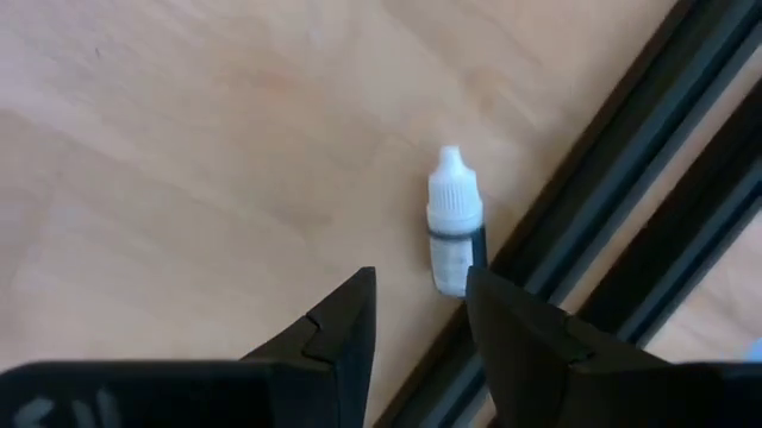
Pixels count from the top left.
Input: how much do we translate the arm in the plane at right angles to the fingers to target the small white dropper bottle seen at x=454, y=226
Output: right 0.013 m, up 0.009 m
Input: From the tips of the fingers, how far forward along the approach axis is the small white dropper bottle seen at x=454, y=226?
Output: 0.020 m
